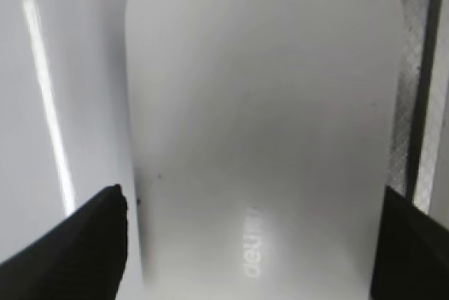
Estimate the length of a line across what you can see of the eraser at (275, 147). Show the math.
Physical size ≈ 5.9 cm
Edges: (134, 147), (388, 147)
Apparent size = 388 − 134 = 254 px
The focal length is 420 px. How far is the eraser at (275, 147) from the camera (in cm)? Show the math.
Depth = focal length × physical size ÷ apparent size = 420 × 5.9 ÷ 254 = 9.8 cm
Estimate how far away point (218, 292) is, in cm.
11.0
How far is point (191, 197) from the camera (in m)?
0.102
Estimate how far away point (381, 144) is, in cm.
9.5
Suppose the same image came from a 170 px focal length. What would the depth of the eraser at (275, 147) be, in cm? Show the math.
Depth = focal length × physical size ÷ apparent size = 170 × 5.9 ÷ 254 = 3.9 cm
